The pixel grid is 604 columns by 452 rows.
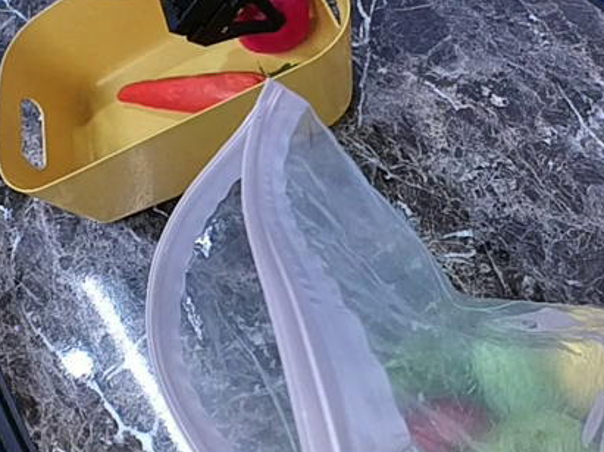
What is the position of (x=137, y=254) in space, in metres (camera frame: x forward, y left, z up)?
(0.439, 0.149, -0.026)

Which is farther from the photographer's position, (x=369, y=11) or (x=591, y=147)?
(x=369, y=11)

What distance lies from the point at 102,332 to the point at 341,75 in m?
0.301

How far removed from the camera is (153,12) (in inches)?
18.27

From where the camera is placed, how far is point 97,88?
19.72 inches

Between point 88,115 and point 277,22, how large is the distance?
0.229 m

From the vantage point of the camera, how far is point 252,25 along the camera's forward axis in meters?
0.399

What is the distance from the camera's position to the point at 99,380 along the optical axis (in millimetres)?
408

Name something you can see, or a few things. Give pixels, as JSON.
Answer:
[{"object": "pale zipper strip", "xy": [302, 341]}, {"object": "clear zip-top bag", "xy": [360, 341]}]

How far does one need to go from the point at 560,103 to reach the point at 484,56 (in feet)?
0.275

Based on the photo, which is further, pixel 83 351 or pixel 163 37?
pixel 163 37

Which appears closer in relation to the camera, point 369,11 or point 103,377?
point 103,377

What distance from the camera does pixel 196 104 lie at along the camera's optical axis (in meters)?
0.455

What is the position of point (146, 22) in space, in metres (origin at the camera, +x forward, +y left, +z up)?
(0.472, 0.162, 0.207)

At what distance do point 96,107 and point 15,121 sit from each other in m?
0.110

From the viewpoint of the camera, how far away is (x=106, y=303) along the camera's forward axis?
43.1 cm

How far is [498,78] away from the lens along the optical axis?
1.365ft

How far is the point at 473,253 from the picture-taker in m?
0.374
